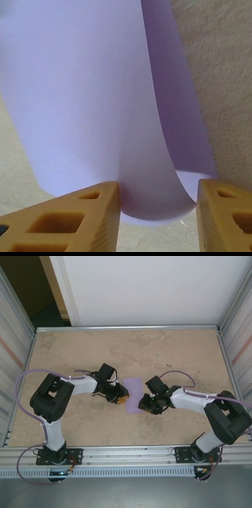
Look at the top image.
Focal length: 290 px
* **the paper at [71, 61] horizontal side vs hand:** Left
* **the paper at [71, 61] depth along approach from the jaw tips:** 1.1 in
